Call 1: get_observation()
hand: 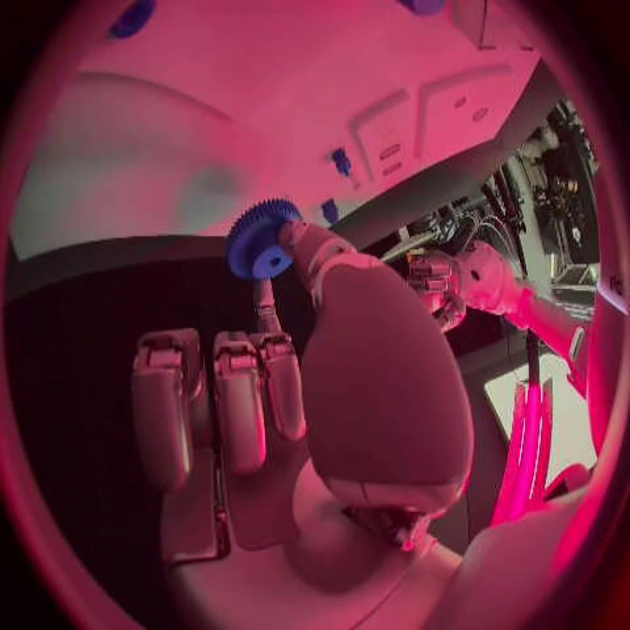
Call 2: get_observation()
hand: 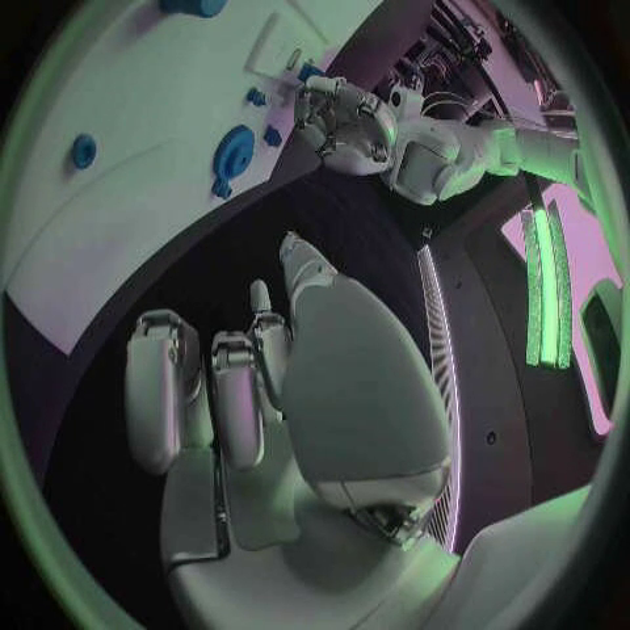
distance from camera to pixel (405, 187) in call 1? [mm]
Approximately 253mm.
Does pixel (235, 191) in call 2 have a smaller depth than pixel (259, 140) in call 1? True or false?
False.
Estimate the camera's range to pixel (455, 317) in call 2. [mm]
Approximately 1573mm.
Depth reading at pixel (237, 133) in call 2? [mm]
Approximately 150mm.
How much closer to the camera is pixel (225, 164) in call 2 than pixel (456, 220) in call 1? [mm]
766mm.
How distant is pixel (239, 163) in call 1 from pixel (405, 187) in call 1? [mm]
Approximately 277mm.
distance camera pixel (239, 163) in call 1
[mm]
Approximately 107mm.
